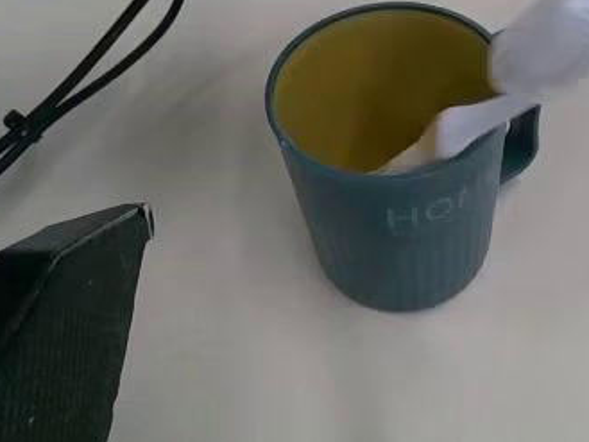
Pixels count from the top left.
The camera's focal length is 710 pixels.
viewer distance to the toothbrush at x=523, y=74:
0.184 m
farther from camera (the spot at pixel x=273, y=292 vs the spot at pixel x=208, y=88):
the spot at pixel x=208, y=88
camera-to-spot at pixel x=237, y=435 distance:
0.263 m
